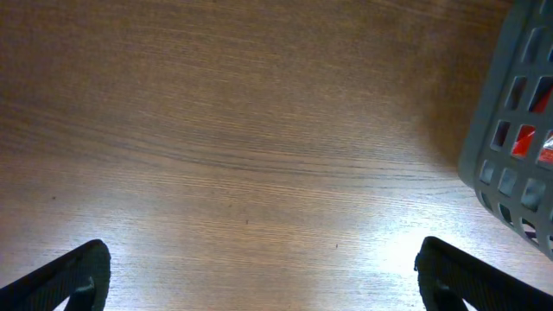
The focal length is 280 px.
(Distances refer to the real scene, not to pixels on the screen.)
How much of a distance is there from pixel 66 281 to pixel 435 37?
30.6cm

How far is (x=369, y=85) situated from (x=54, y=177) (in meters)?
0.311

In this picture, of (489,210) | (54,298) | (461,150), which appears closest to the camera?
(54,298)

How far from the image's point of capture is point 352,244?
311 millimetres

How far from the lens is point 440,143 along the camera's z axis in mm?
285

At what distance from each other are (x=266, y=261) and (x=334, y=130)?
0.524 ft

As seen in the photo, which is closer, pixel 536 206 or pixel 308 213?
pixel 536 206

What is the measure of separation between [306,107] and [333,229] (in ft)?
0.444

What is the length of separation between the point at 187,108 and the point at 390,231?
0.250 meters

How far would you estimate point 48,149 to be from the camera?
25.7 cm

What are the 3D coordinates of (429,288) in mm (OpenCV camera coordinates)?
(47, 42, 87)

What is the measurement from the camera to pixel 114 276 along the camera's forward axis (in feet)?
0.980

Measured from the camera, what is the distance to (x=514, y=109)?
234 millimetres

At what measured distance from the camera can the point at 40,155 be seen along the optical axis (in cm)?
25.7

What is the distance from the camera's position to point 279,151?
10.80 inches

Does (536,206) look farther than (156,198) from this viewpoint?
No

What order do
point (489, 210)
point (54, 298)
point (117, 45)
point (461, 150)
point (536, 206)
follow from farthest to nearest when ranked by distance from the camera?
point (461, 150), point (489, 210), point (117, 45), point (536, 206), point (54, 298)

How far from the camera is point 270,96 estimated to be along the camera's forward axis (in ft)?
0.850

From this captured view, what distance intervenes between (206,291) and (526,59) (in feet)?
1.238

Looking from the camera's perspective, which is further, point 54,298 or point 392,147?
point 392,147

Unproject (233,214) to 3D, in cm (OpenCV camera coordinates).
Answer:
(-4.5, 6.0, 29.0)

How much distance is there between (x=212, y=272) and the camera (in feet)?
1.008

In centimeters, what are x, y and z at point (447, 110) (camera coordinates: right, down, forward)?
(16.7, -4.6, 27.6)
